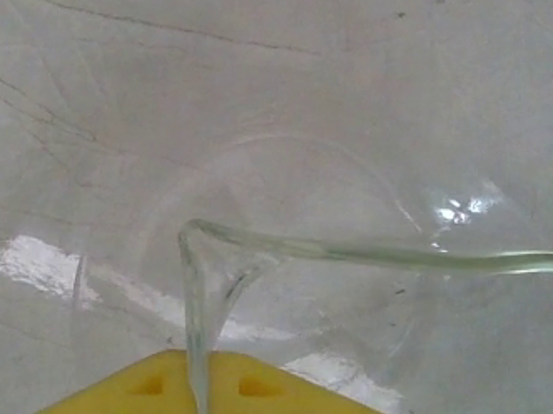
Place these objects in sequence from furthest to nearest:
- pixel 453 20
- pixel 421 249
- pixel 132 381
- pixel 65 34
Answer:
1. pixel 421 249
2. pixel 453 20
3. pixel 65 34
4. pixel 132 381

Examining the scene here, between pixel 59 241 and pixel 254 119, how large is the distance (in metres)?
0.067

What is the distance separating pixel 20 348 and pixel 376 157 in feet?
0.396

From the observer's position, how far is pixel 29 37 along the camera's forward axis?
16.6 centimetres

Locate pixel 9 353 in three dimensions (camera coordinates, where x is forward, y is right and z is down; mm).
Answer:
(193, -80, 44)

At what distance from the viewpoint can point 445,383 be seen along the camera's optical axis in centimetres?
23.2

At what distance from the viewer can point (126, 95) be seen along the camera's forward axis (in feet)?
0.581

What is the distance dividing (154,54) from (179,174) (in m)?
0.035

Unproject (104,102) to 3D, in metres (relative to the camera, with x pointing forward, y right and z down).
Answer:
(0.176, -0.048, -0.029)

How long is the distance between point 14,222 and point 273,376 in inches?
4.85

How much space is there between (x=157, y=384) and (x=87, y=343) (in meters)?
0.125

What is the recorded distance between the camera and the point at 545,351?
238 millimetres

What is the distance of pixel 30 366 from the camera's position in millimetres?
196

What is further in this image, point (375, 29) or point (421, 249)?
point (421, 249)

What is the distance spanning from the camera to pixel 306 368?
0.714 feet

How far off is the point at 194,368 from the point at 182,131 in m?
0.108

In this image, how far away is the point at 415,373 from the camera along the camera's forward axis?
0.228 metres

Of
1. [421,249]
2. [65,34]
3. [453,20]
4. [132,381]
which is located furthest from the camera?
[421,249]

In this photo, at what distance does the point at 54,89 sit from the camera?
172 mm

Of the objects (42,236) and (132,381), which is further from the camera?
(42,236)

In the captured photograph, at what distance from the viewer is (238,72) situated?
0.598ft

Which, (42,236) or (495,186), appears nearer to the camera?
(42,236)

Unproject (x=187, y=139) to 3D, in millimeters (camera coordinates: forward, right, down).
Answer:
(185, -25, -19)
